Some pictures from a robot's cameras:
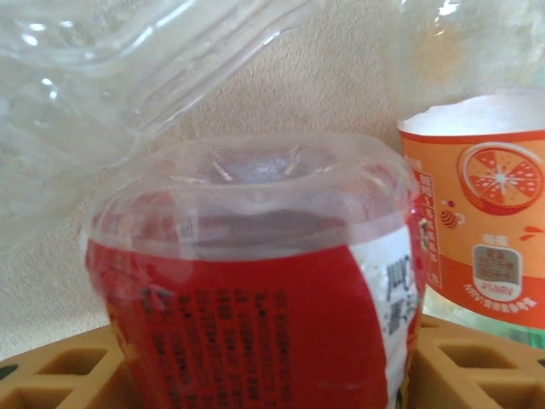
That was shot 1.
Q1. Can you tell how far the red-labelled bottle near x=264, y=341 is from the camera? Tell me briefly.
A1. About 54 mm from the camera.

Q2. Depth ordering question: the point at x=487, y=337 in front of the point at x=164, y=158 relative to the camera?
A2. Yep.

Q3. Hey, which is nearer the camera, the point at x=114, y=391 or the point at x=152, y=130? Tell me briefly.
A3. the point at x=114, y=391

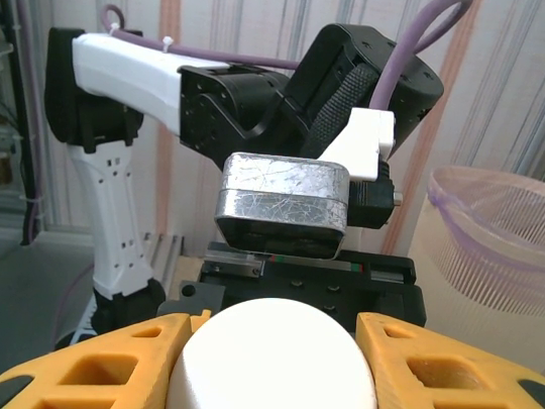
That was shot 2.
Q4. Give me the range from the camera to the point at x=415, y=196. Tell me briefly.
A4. I'd say 880 mm.

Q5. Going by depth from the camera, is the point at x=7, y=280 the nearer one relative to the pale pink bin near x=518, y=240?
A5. Nope.

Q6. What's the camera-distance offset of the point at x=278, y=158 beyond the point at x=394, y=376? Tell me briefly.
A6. Something like 63 mm.

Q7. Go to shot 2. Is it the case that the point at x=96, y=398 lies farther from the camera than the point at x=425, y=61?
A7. Nope.

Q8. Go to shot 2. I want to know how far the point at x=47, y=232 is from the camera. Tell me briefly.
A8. It's roughly 831 mm from the lens.

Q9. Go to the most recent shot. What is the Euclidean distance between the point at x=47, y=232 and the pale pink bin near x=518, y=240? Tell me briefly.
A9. Estimated: 845 mm.

